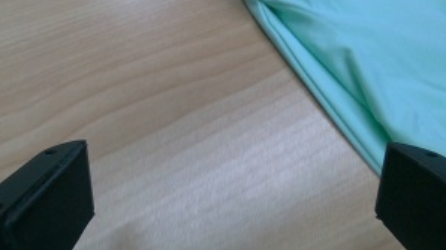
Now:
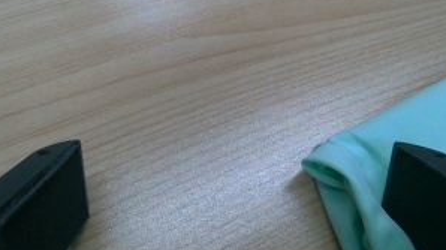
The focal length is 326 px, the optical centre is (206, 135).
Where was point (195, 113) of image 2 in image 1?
out of view
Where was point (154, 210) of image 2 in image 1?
[145, 8]
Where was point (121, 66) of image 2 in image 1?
out of view
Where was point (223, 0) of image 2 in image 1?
out of view
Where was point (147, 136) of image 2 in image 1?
out of view
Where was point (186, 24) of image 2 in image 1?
out of view
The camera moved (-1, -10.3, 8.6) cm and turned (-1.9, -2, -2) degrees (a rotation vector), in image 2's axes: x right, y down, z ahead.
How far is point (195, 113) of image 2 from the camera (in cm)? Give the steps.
Same point in image 1: out of view, so can't triangulate
Depth ≈ 11.5 cm
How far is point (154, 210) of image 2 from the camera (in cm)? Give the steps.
Same point in image 1: (145, 8)
Lens distortion: small
Without the rotation = (145, 8) rotated by (1.9, 2, 2) degrees = (161, -6)
Shift in y = -6 - 210 = -216 px
Pixels from centre = -6 - 135 = -141 px
Depth = (focal length × move down - pixels from centre × move ahead) / shift = (326 × (-10.3) - (-141) × 8.6) / (-216) = (-3357.8 - (-1212.6)) / (-216) = -2145.2 / (-216) = 9.9 cm
